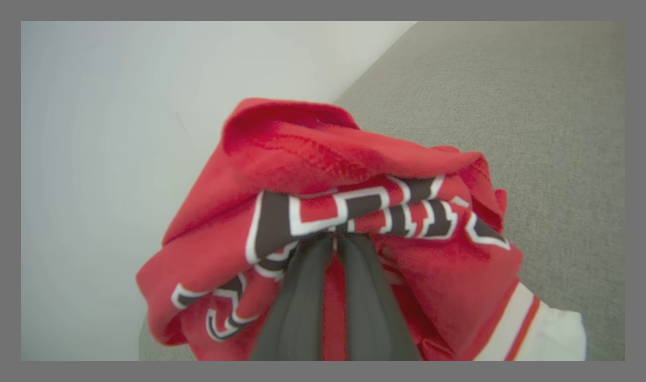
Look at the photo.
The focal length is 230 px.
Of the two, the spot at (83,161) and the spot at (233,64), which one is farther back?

The spot at (233,64).

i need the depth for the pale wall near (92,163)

Roughly 27.6 cm.

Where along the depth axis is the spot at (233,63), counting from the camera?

Roughly 35.8 cm.

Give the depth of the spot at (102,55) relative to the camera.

Roughly 25.0 cm.

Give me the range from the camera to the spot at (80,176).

Roughly 27.2 cm.

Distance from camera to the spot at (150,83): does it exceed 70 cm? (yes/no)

No.

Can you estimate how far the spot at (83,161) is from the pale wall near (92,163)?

Roughly 0.8 cm.

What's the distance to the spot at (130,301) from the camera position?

Roughly 36.6 cm.

